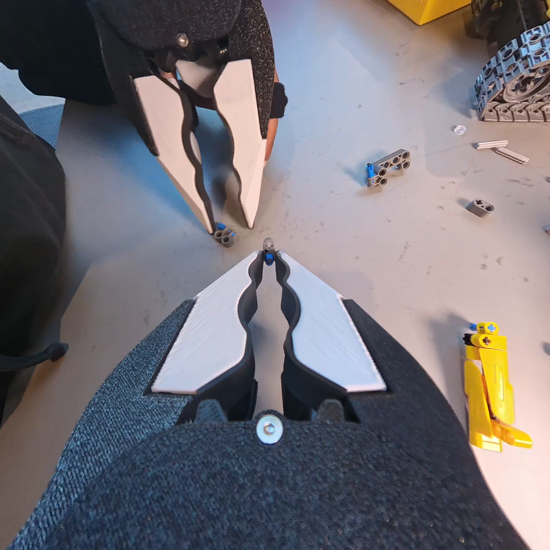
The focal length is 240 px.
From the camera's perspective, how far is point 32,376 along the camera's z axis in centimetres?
17.3

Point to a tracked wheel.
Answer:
[517, 83]

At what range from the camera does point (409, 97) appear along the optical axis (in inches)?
9.14

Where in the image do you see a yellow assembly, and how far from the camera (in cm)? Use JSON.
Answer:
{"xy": [490, 388], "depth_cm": 13.3}

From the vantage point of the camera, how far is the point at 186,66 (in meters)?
0.151

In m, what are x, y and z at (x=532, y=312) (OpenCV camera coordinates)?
(0.174, 0.025, 0.161)

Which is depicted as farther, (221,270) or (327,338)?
(221,270)

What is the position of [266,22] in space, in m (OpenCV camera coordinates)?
(-0.005, -0.137, 0.129)

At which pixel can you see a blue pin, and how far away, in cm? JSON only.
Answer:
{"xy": [371, 170], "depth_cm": 19.0}

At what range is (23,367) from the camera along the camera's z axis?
15.4 centimetres

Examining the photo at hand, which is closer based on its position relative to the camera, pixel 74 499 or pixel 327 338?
pixel 74 499

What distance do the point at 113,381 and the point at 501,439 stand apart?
0.612ft

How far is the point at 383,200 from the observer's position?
0.198m

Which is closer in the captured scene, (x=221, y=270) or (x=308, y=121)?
(x=221, y=270)

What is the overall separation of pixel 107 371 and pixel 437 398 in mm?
201

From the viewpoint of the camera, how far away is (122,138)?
24.5 cm

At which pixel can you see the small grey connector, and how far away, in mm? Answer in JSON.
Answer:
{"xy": [480, 207], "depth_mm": 181}

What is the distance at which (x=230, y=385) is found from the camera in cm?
6.8

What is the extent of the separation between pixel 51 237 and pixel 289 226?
191 millimetres

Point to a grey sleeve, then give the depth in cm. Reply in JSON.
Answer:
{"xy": [268, 246], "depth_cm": 14.9}

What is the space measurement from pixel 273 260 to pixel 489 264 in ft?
0.526

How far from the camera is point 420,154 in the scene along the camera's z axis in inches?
8.27
